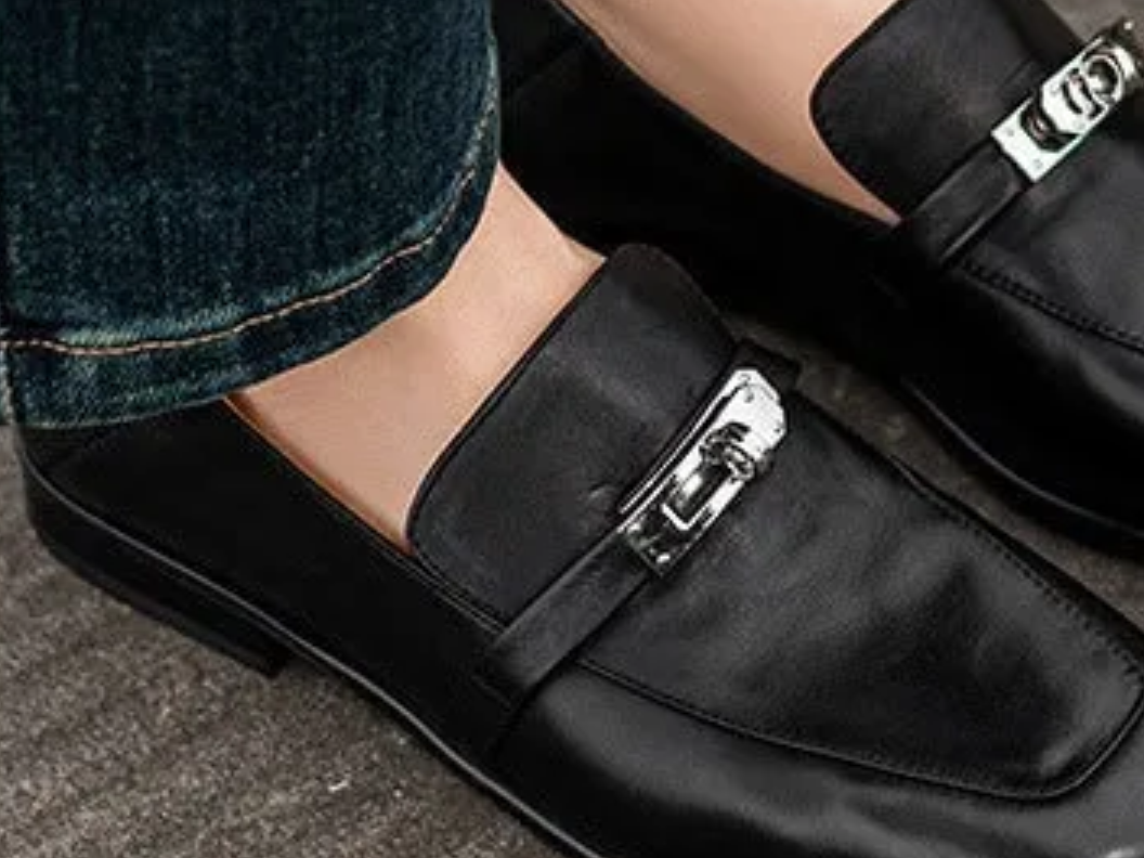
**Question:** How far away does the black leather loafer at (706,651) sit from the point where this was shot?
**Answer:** 0.937 metres

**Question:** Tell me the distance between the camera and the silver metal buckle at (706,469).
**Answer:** 0.937 metres

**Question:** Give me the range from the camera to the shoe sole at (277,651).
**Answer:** 0.996 metres

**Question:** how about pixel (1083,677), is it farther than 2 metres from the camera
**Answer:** No

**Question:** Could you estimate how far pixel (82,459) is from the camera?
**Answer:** 0.976 metres

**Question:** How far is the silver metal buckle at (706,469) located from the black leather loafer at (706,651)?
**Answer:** 0.033 metres

